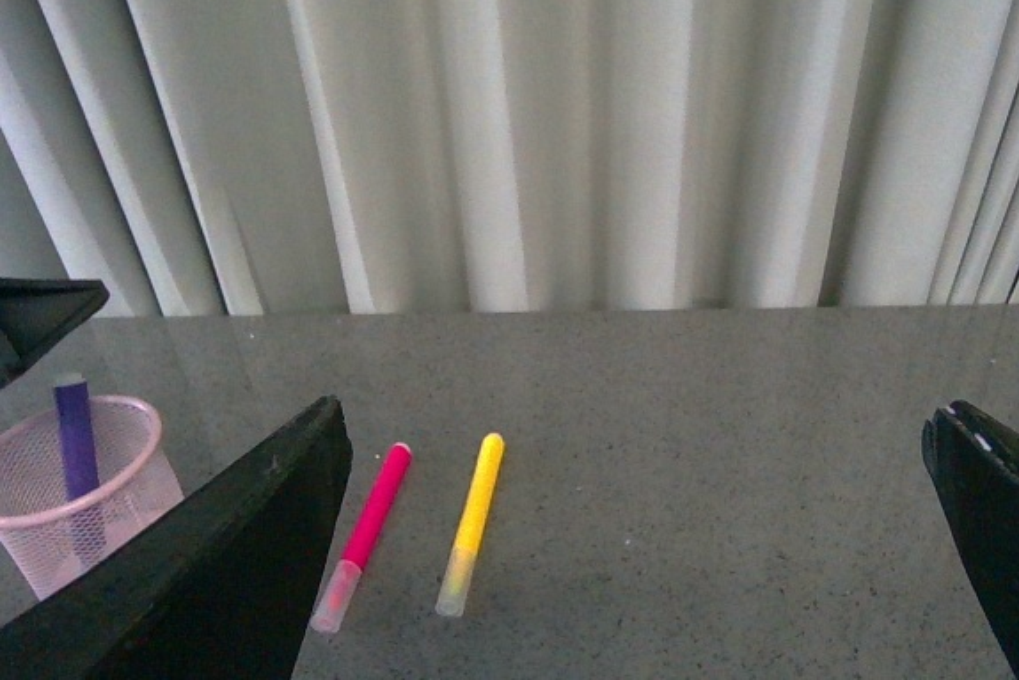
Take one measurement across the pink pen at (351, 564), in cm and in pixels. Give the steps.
True span ≈ 13.2 cm
Edges: (320, 633), (406, 445)
Span in pixels = √((406 - 320)² + (633 - 445)²) = 207 px
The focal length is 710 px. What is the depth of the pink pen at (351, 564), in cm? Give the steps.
Distance = focal length · true span / span in pixels = 710 · 13.2 / 207 = 45.3 cm
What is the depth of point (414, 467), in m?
0.487
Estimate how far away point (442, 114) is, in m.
0.625
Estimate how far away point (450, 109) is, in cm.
60.2
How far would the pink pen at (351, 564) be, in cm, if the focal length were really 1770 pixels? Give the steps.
Distance = focal length · true span / span in pixels = 1770 · 13.2 / 207 = 112.9 cm
